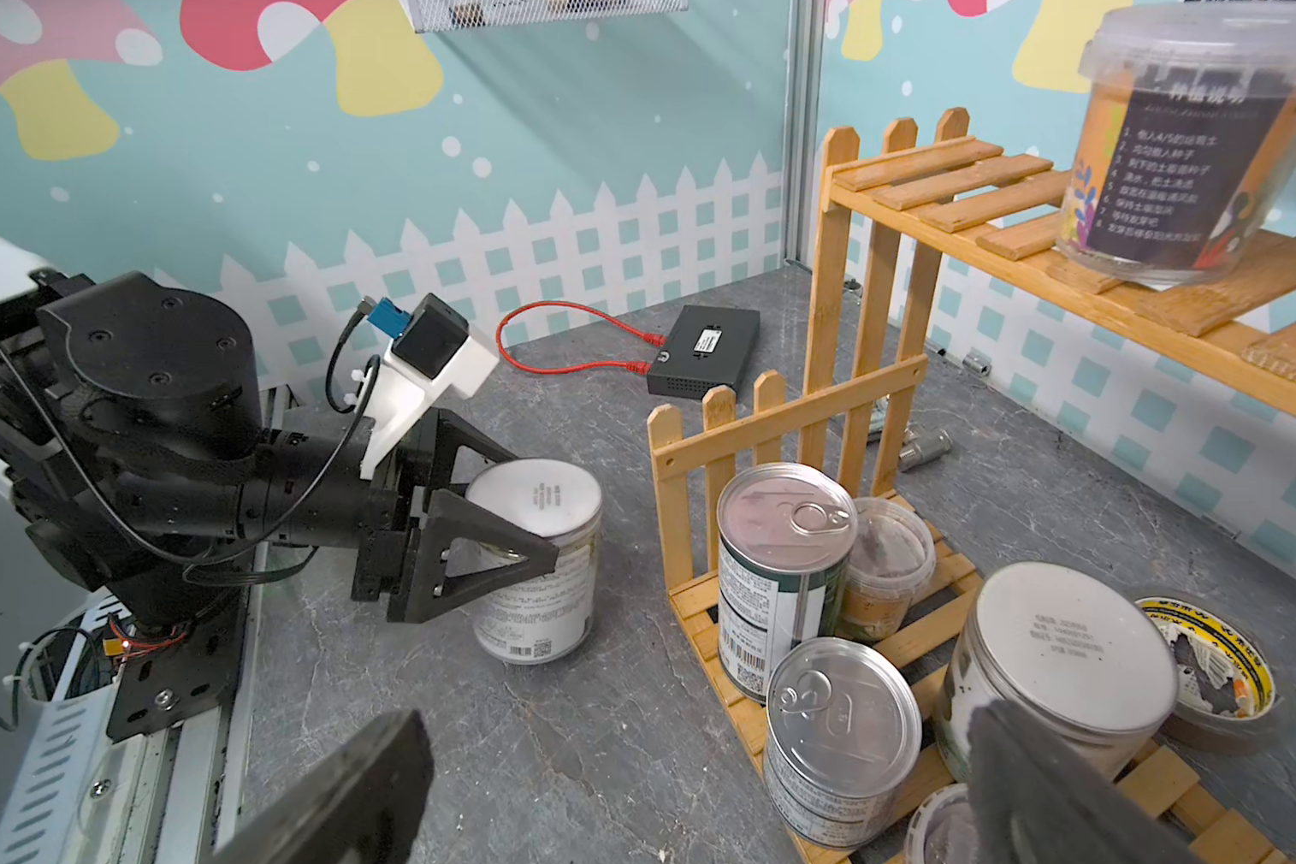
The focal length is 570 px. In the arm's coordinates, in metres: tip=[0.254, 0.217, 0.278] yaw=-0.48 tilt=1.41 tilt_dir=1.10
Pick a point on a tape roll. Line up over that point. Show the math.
Tape roll: pixel (1235, 705)
Going straight down, the gripper lands: below the image
Gap right in the image: about 0.329 m
Gap up in the image: about 0.153 m
Image right, in the arm's axes = (cos(yaw), sin(yaw)) = (cos(-0.48), sin(-0.48)) = (0.887, -0.462)
Image up, in the arm's axes = (-sin(yaw), cos(yaw)) = (0.462, 0.887)
Move = gap right * image right + gap up * image up = 0.329 * (0.887, -0.462) + 0.153 * (0.462, 0.887) = (0.363, -0.016) m
Target = tip + move = (0.254, 0.217) + (0.363, -0.016) = (0.617, 0.201) m
Distance to move = sqrt(0.363^2 + (-0.016)^2) = 0.363 m
Already lined up (within 0.02 m)? 0.363 >= 0.02, so no
